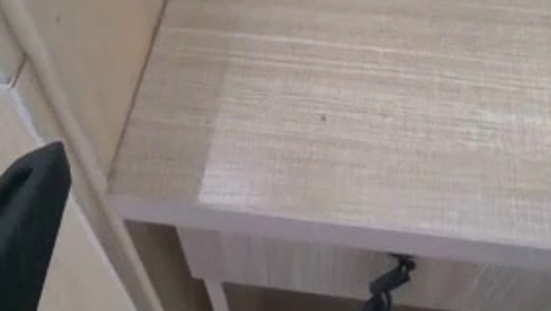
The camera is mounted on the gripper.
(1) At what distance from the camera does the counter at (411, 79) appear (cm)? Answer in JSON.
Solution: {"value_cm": 37.5}
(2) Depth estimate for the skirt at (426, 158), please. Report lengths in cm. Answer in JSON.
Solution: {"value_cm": null}
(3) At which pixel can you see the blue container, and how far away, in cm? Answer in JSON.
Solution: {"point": null, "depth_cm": null}
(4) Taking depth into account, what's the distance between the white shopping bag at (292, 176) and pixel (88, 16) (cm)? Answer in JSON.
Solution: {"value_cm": null}
